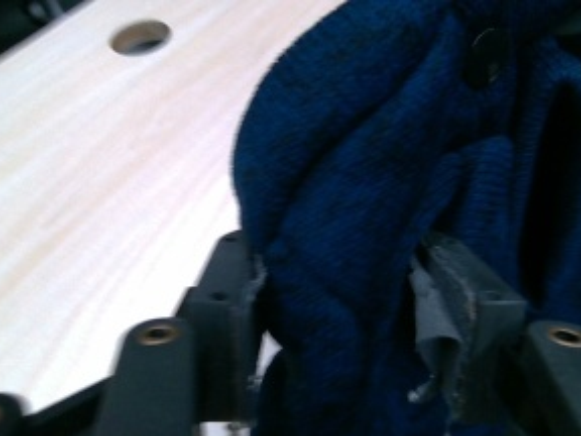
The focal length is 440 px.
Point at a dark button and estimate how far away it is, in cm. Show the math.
Position in the image: (489, 55)
Edge pixels: (476, 87), (500, 29)
Apparent size = sqrt((500 - 476)^2 + (87 - 29)^2) = 63 px
Real size ≈ 1.3 cm
Distance from the camera = focal length * real size / apparent size = 440 * 1.3 / 63 = 9.1 cm
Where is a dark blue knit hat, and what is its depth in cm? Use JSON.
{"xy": [398, 144], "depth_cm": 8.1}
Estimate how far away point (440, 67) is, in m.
0.080
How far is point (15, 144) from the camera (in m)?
0.291
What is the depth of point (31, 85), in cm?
32.7
